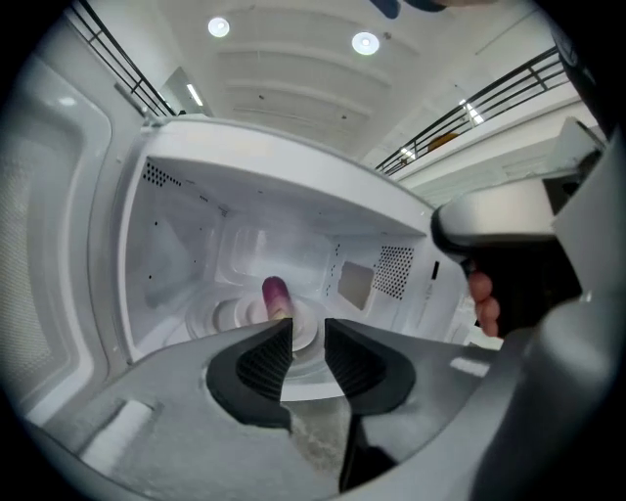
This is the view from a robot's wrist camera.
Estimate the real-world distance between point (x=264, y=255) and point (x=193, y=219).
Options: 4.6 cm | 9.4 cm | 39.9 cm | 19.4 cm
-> 19.4 cm
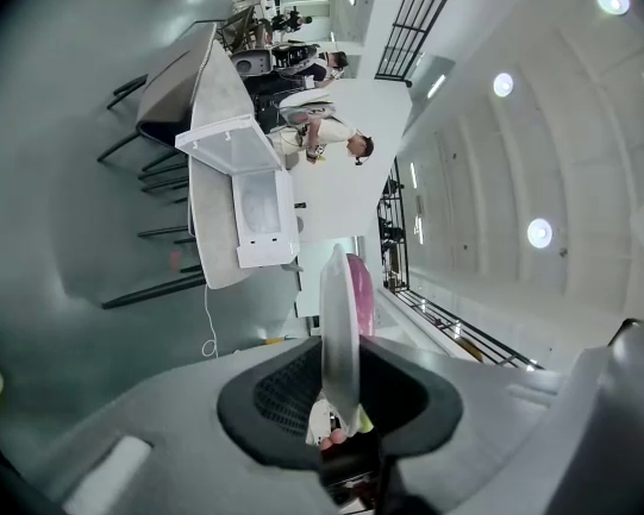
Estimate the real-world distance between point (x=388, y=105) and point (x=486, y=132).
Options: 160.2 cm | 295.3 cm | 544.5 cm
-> 295.3 cm
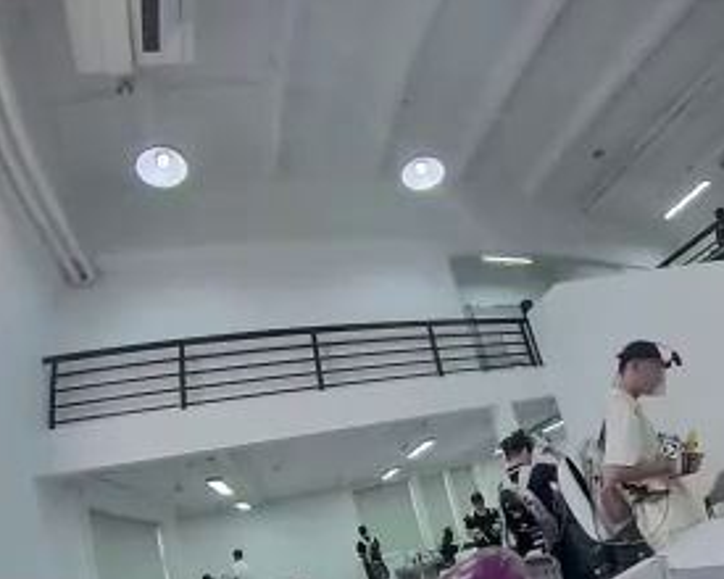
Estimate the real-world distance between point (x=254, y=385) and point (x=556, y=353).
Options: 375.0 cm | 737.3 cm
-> 375.0 cm
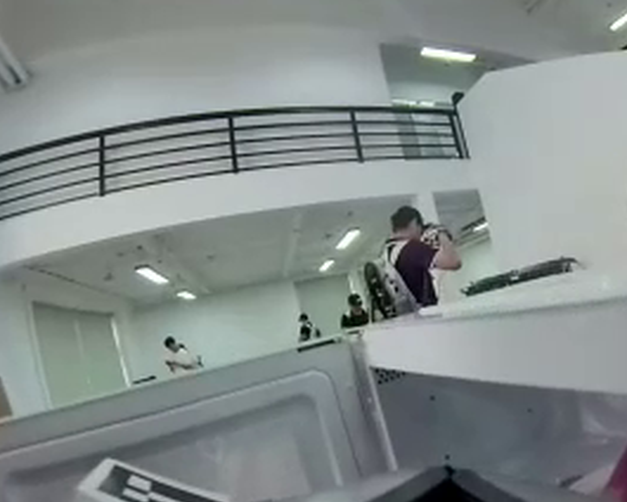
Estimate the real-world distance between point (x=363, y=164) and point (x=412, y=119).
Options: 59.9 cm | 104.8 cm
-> 104.8 cm
